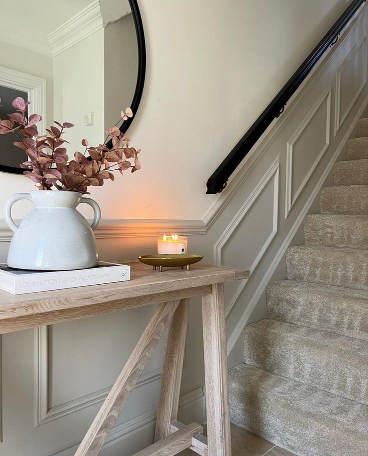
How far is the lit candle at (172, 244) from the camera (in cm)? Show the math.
Edges: (157, 244), (187, 243)
Actual span: about 9.8 cm
Span in pixels = sqrt((187 - 157)^2 + (244 - 243)^2) = 30 px
Focal length: about 370 px
Depth = focal length * actual span / span in pixels = 370 * 9.8 / 30 = 120.9 cm
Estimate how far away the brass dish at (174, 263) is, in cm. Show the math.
Edges: (138, 259), (203, 257)
Actual span: about 19.2 cm
Span in pixels = sqrt((203 - 138)^2 + (259 - 257)^2) = 65 px
Depth = focal length * actual span / span in pixels = 370 * 19.2 / 65 = 109.3 cm
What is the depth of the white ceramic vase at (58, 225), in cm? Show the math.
Edges: (4, 218), (100, 218)
Actual span: about 22.1 cm
Span in pixels = 100 - 4 = 96 px
Depth = focal length * actual span / span in pixels = 370 * 22.1 / 96 = 85.2 cm
